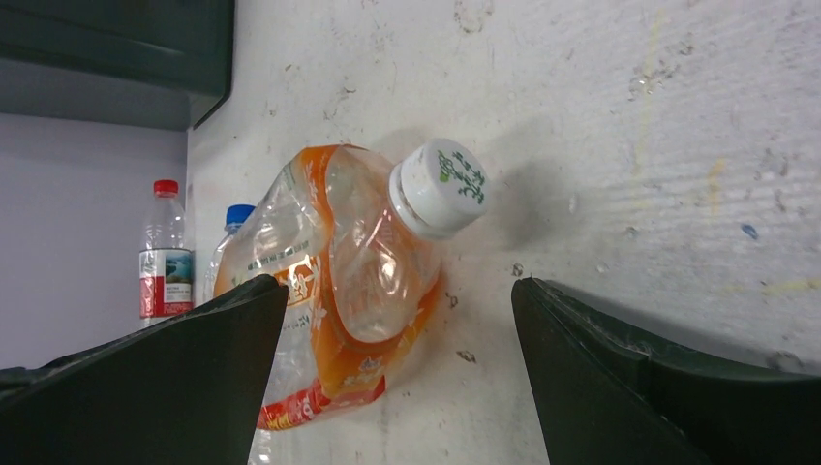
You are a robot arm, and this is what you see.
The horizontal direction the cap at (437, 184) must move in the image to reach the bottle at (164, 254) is left.
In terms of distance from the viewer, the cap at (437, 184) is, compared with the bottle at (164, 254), closer.
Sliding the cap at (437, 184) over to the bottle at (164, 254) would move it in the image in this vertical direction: down.
